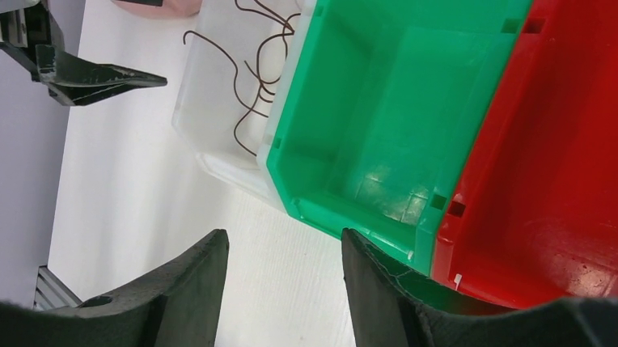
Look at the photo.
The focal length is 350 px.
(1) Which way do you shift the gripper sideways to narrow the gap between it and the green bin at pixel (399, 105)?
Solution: right
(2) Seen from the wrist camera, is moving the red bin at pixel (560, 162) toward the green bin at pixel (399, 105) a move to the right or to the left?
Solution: left
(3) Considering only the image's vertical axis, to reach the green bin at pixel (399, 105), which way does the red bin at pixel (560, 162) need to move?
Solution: up
